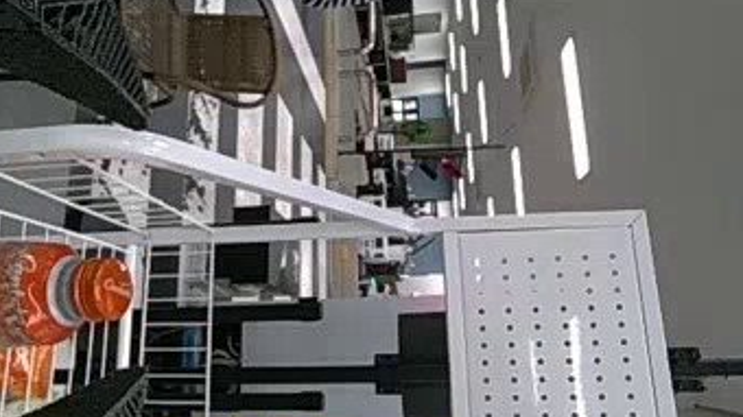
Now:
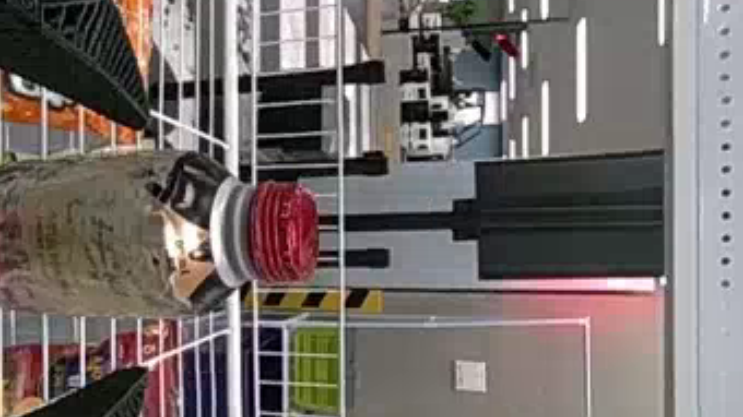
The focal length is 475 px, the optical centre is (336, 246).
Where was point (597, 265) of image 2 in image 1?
hidden
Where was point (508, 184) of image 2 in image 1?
[427, 338]
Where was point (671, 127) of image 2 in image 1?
[452, 416]
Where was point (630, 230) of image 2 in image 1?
hidden
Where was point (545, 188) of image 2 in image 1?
hidden
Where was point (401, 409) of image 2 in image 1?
out of view
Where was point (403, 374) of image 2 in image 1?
out of view
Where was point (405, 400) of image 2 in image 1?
out of view
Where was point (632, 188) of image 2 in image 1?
hidden
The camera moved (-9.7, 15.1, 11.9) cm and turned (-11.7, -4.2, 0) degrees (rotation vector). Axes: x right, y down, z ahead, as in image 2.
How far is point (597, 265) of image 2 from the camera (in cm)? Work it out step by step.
In image 1: hidden, so can't triangulate
Estimated depth ≈ 120.7 cm
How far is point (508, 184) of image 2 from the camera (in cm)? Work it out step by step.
In image 1: (427, 338)
Lens distortion: small
Corrected for the turn = (427, 338) rotated by (11.7, 4.2, 0) degrees = (462, 241)
Disparity in y = 241 − 184 = 57 px
Pixels from centre = 241 − 246 = -5 px
Depth = (focal length × move down − pixels from centre × move ahead) ÷ disparity = (475 × 15.1 − (-5) × 11.9) ÷ 57 = (7172.5 − (-59.5)) ÷ 57 = 7232 ÷ 57 = 126.9 cm
